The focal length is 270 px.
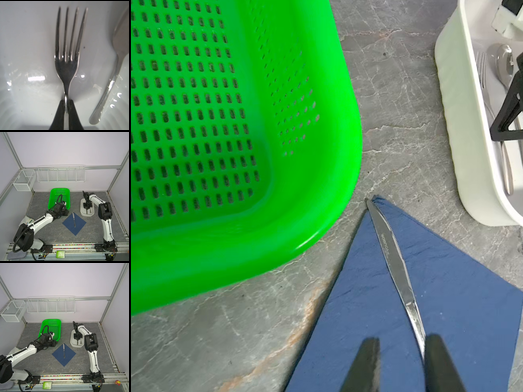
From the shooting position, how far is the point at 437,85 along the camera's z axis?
28.9cm

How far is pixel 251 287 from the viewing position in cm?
21.1

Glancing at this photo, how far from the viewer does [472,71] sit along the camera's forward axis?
21.7cm

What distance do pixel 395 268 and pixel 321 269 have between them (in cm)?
6.4

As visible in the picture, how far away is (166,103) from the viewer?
21.9 cm

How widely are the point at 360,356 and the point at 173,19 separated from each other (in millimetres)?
252

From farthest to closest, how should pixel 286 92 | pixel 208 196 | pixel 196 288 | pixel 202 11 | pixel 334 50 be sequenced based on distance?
pixel 202 11, pixel 208 196, pixel 286 92, pixel 334 50, pixel 196 288

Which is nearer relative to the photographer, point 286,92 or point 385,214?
point 286,92

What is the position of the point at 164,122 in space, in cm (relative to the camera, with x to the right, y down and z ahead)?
(-10.4, -4.6, 21.7)

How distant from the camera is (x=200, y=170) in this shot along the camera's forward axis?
22.0cm

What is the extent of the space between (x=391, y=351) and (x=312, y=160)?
162 millimetres

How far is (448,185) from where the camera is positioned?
26.5 centimetres

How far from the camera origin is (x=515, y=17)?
226 millimetres

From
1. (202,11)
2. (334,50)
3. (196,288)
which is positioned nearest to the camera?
(196,288)

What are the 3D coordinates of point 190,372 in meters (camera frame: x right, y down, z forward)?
(-0.081, 0.103, 0.195)

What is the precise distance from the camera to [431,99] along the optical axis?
0.282 meters

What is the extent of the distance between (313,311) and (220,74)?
0.595 feet

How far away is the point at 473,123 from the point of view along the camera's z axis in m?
0.223

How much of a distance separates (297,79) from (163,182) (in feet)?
0.363

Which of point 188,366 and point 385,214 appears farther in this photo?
point 385,214

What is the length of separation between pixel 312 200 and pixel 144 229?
124mm

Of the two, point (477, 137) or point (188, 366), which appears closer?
point (188, 366)

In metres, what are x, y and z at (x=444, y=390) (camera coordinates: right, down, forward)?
(0.027, 0.042, 0.057)
